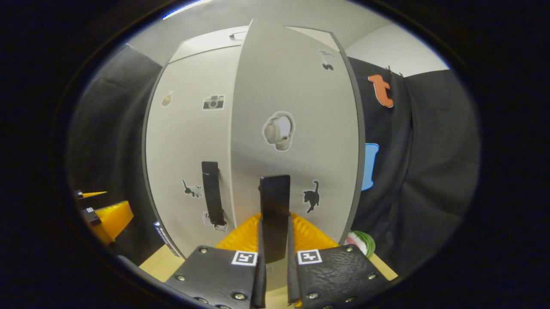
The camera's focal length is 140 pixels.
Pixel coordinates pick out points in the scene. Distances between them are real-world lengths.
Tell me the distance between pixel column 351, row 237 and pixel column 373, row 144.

About 560 mm.

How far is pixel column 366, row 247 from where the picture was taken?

Its depth is about 401 mm.

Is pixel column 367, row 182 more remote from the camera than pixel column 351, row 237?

Yep.

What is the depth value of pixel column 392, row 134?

I'd estimate 565 mm.

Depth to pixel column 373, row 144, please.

Its depth is about 575 mm.

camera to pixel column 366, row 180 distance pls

Roughly 612 mm from the viewpoint.

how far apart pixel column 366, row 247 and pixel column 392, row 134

Estimated: 686 mm.

